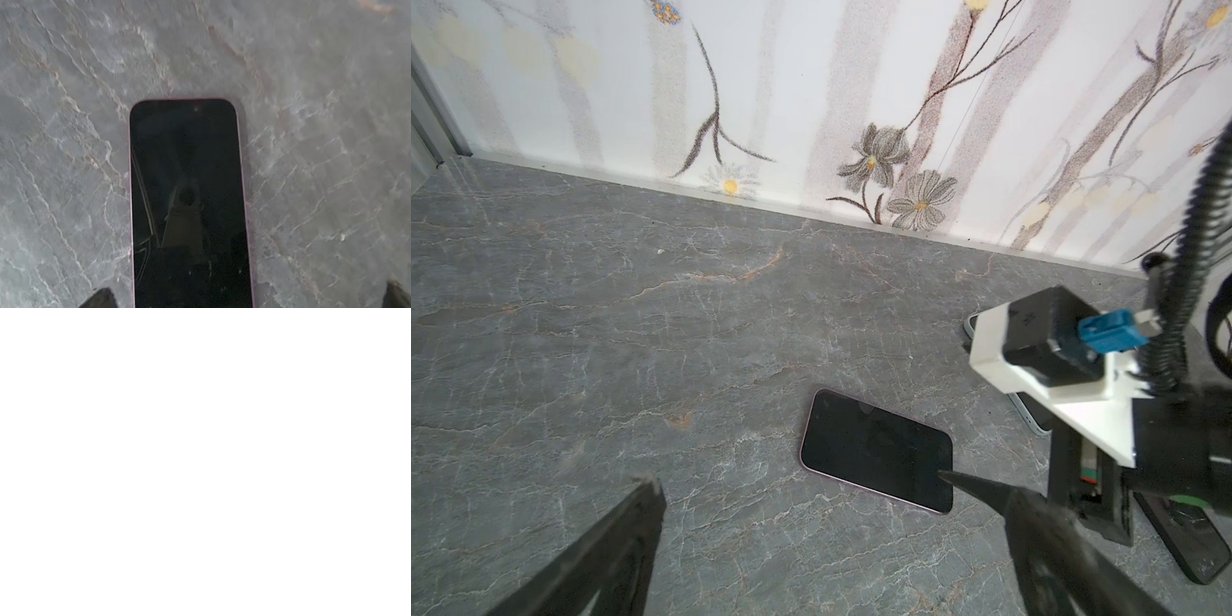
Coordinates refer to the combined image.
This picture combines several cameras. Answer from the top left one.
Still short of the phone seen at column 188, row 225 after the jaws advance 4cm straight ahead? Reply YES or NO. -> YES.
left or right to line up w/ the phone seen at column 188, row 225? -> left
